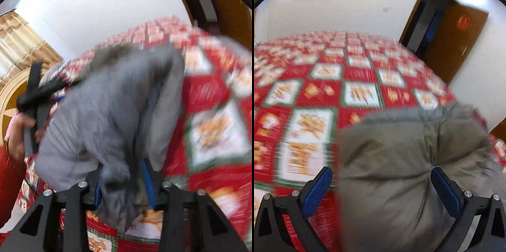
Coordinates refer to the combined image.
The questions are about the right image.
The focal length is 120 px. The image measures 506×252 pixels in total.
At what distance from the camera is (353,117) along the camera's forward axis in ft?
0.652

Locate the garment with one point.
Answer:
(399,165)

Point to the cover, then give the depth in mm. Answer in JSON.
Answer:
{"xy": [302, 93], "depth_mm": 202}

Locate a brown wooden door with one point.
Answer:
[453, 40]

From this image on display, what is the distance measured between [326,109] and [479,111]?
1.855 metres

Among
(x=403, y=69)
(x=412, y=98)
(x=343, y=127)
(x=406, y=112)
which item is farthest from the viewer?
(x=403, y=69)

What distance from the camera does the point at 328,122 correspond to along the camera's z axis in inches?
6.96

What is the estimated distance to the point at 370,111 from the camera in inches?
8.69

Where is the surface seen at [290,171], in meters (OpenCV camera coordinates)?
(-0.114, 0.055, 0.111)

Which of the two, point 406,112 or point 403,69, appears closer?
point 406,112

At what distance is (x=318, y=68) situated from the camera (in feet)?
0.901

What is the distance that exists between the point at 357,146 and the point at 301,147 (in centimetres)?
8.1

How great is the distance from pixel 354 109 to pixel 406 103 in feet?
0.417

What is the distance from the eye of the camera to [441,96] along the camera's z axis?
1.233 ft

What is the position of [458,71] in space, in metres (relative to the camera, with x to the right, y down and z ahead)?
(1.320, -0.949, 1.527)

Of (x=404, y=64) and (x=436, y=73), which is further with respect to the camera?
(x=436, y=73)

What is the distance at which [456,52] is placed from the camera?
4.612 ft

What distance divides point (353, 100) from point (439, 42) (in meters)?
2.449

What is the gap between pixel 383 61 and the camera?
1.383 ft

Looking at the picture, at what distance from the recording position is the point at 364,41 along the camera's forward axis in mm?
624
